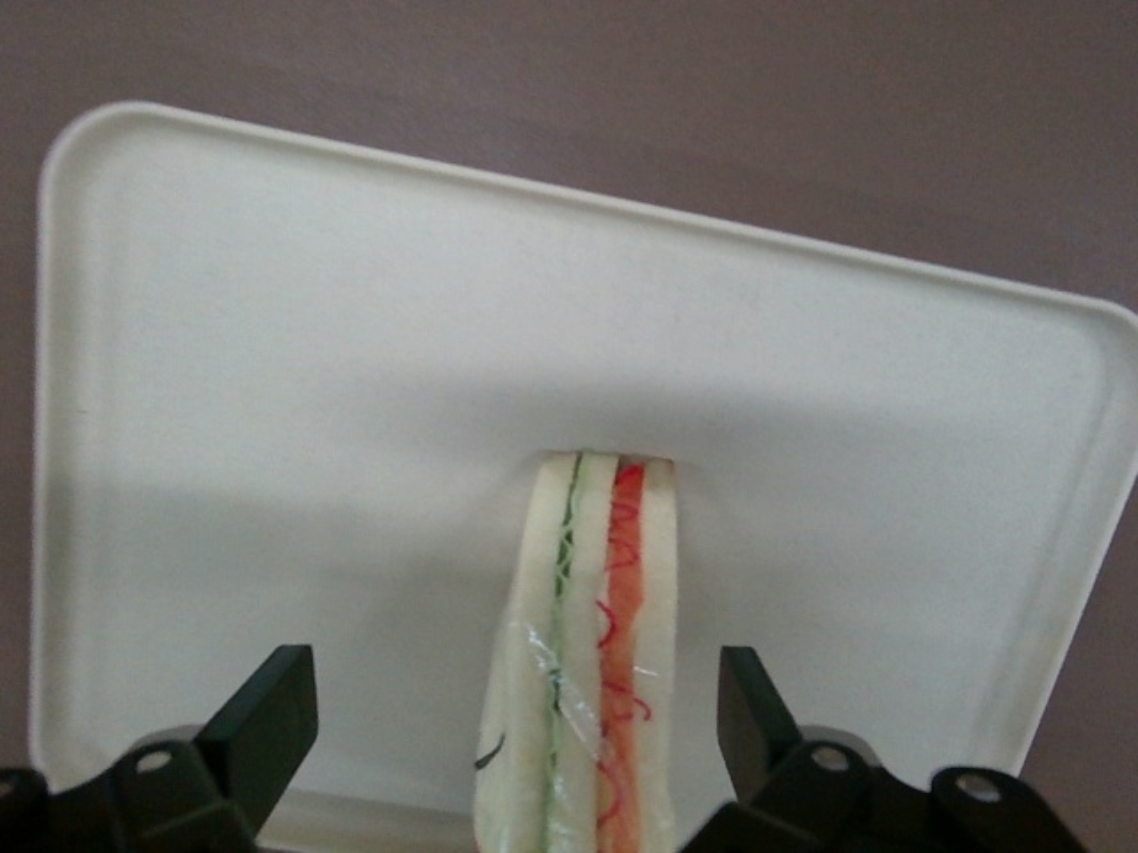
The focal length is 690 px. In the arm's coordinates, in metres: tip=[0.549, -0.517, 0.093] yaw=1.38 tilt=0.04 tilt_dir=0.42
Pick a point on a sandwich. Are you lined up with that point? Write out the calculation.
Sandwich: pixel (596, 660)
Going straight down, the gripper lands at: (528, 592)
Error right in the image ≈ 0.019 m
Error up in the image ≈ -0.016 m
Image right, in the arm's axes = (cos(yaw), sin(yaw)) = (cos(1.38), sin(1.38)) = (0.190, 0.982)
Image up, in the arm's axes = (-sin(yaw), cos(yaw)) = (-0.982, 0.190)
Move = error right * image right + error up * image up = 0.019 * (0.190, 0.982) + (-0.016) * (-0.982, 0.190) = (0.019, 0.016) m
Goal = tip + move = (0.549, -0.517) + (0.019, 0.016) = (0.568, -0.501) m
Length of the move = sqrt(0.019^2 + 0.016^2) = 0.025 m
Lined up (within 0.02 m)? 0.025 >= 0.02, so no
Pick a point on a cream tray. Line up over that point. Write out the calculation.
Cream tray: pixel (320, 391)
Going straight down, the gripper lands at: (528, 592)
Error right in the image ≈ -0.071 m
Error up in the image ≈ 0.052 m
Image right, in the arm's axes = (cos(yaw), sin(yaw)) = (cos(1.38), sin(1.38)) = (0.190, 0.982)
Image up, in the arm's axes = (-sin(yaw), cos(yaw)) = (-0.982, 0.190)
Move = error right * image right + error up * image up = -0.071 * (0.190, 0.982) + 0.052 * (-0.982, 0.190) = (-0.065, -0.060) m
Goal = tip + move = (0.549, -0.517) + (-0.065, -0.060) = (0.484, -0.577) m
Length of the move = sqrt((-0.065)^2 + (-0.060)^2) = 0.088 m
Lined up before the move (within 0.02 m)? 0.088 >= 0.02, so no
